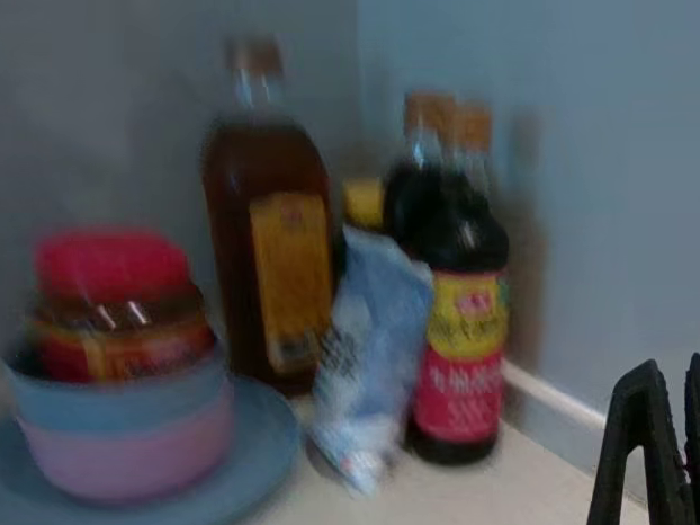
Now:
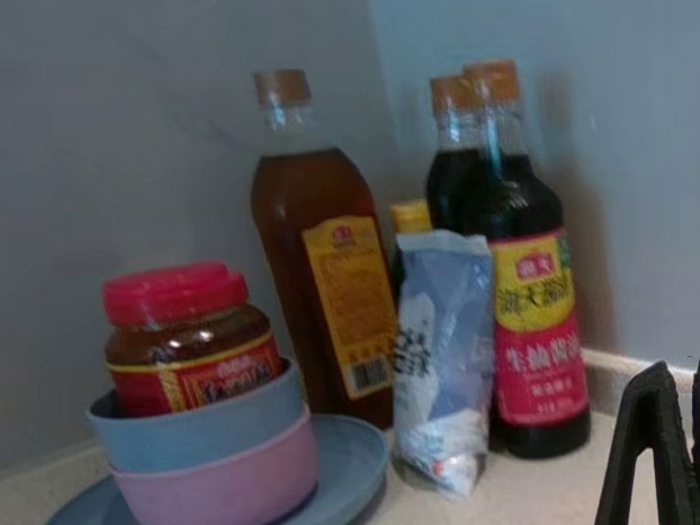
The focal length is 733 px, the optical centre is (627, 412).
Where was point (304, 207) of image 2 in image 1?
[256, 182]
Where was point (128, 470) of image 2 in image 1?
[38, 425]
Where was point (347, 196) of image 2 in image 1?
[302, 178]
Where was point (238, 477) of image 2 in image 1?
[150, 451]
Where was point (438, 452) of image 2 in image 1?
[349, 448]
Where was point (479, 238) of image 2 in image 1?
[424, 264]
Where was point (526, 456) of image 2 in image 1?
[434, 463]
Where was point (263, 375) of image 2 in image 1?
[190, 354]
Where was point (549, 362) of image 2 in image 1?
[469, 385]
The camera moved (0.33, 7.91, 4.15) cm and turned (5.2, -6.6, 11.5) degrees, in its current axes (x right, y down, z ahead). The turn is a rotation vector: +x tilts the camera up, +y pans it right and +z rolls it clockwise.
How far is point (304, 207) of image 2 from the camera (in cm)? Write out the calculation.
Same point in image 1: (256, 182)
Lens distortion: small
Corrected for the turn = (256, 182) rotated by (-5.2, 6.6, -11.5) degrees = (333, 327)
Shift in y = 327 - 207 = 120 px
Pixels from centre = 327 - 412 = -85 px
Depth = (focal length × move down - pixels from centre × move ahead) / shift = (733 × 7.91 - (-85) × 4.15) / 120 = (5798.03 - (-352.75)) / 120 = 6150.78 / 120 = 51.3 cm
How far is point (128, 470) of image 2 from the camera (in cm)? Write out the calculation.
Same point in image 1: (38, 425)
Lens distortion: too large to triangulate
Estimated depth ≈ 40.9 cm
